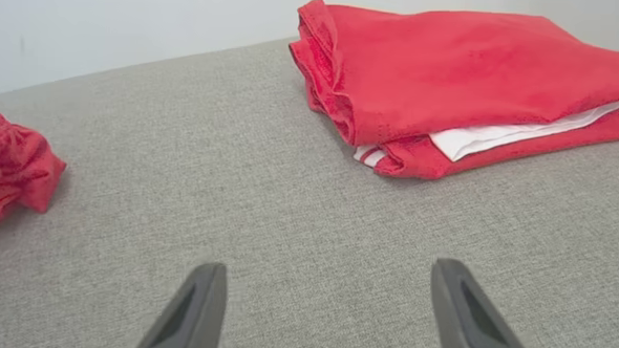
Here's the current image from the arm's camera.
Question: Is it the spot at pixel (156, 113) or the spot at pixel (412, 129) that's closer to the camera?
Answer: The spot at pixel (412, 129).

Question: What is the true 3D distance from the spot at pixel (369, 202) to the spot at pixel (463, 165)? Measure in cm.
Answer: 5.3 centimeters.

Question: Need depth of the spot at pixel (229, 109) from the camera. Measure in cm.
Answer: 35.5 centimeters.

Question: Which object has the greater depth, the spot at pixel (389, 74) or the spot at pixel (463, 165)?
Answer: The spot at pixel (389, 74).

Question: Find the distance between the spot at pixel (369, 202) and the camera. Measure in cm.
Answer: 25.3 centimeters.

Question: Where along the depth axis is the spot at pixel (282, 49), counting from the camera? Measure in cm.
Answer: 46.6 centimeters.

